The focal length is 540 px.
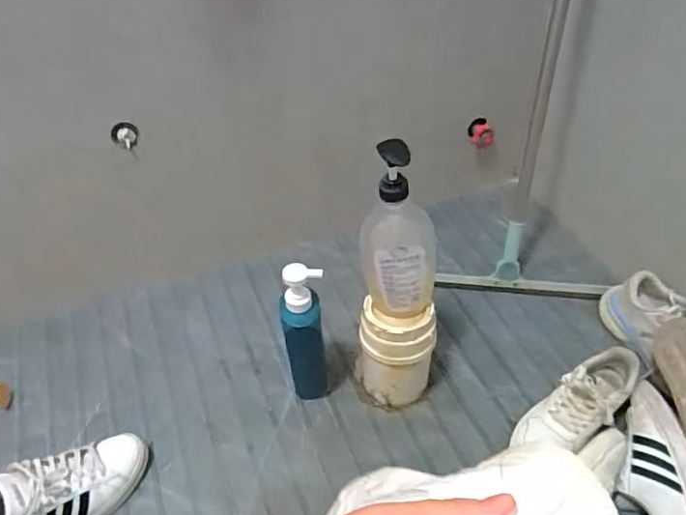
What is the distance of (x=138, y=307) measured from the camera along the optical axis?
3.456ft

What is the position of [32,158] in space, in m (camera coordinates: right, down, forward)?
(-0.526, -0.160, 0.932)

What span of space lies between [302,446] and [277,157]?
0.542 m

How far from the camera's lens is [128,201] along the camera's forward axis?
1118 mm

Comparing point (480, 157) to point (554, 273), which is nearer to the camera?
point (554, 273)

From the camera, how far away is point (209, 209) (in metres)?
1.136

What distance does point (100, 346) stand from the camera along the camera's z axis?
3.239ft

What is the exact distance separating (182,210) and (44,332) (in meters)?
0.356

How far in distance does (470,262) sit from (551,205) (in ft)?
0.607

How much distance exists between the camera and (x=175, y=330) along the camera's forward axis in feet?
3.248

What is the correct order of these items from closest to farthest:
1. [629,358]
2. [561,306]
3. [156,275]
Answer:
[629,358] → [561,306] → [156,275]

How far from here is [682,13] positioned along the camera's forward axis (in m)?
0.803

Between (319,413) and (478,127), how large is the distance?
0.630m

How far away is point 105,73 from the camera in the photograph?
0.927 metres

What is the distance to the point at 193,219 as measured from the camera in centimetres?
114.3

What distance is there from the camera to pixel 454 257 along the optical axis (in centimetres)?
111.1

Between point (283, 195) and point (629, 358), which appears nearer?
point (629, 358)

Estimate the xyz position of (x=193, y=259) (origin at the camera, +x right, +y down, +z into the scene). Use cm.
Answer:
(-32.1, 1.1, 116.6)

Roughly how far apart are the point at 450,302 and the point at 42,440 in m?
0.731

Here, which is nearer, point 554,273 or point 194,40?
point 194,40

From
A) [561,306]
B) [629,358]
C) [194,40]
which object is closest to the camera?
[629,358]

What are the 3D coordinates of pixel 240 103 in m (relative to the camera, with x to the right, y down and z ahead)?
(-0.179, -0.259, 0.973)

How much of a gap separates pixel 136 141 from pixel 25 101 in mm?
171
